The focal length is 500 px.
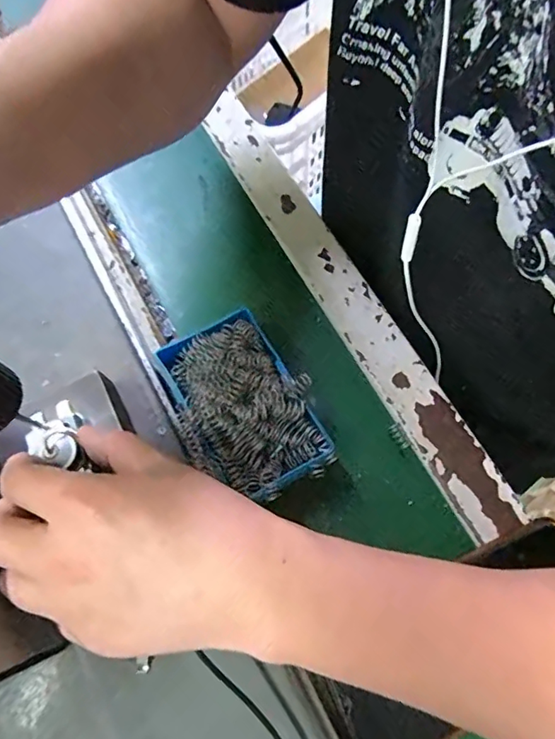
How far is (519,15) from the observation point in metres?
0.200

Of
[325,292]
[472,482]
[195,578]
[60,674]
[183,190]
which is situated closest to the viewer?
[195,578]

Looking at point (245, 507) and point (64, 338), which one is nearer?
point (245, 507)

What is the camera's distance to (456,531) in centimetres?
31.5

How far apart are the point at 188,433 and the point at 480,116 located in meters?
0.233

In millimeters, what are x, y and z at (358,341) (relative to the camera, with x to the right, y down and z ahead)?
(58, -20, 351)

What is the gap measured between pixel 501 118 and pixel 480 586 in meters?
0.217

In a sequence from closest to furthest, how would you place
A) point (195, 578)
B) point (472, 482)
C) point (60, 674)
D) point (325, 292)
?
1. point (195, 578)
2. point (60, 674)
3. point (472, 482)
4. point (325, 292)

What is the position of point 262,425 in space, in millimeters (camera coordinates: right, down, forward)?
(-9, 34, 302)

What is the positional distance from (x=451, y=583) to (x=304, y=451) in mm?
117

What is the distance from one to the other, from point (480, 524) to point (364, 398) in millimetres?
109

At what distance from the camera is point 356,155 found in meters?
0.333

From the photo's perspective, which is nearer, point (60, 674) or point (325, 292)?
point (60, 674)

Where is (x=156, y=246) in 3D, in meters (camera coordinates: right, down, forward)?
(-0.095, -0.097, 0.396)

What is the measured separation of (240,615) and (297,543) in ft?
0.113

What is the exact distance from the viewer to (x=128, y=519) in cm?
20.4

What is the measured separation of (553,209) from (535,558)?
198 millimetres

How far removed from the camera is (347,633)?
0.191 meters

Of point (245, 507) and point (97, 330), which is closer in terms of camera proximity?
point (245, 507)

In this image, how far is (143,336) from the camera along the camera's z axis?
0.356 meters

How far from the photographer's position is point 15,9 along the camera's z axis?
20.35 inches

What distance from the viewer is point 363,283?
36.7cm

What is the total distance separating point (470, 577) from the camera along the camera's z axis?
213 mm
